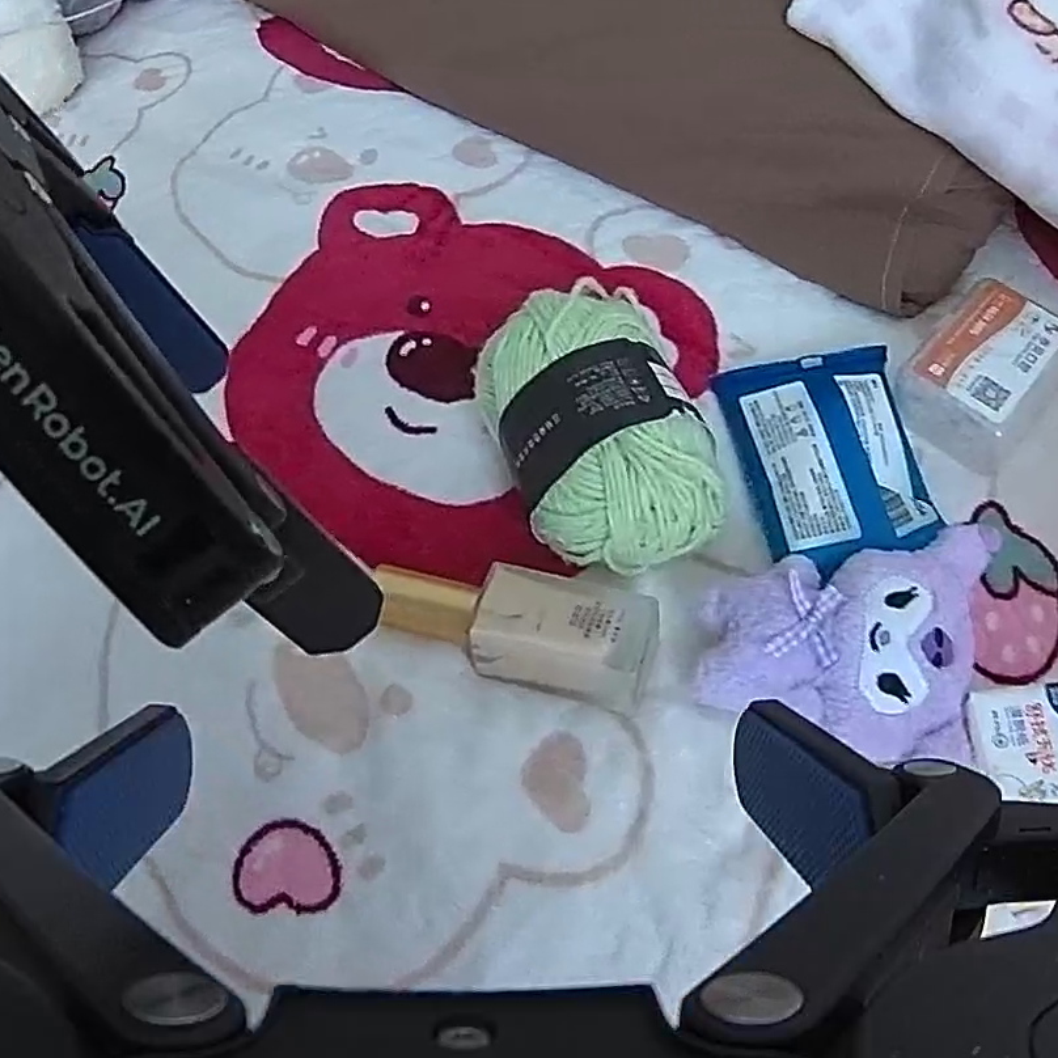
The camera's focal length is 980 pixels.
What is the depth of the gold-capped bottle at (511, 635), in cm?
36.1
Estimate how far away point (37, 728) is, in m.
0.35
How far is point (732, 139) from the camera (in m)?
0.46
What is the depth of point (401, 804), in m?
0.33
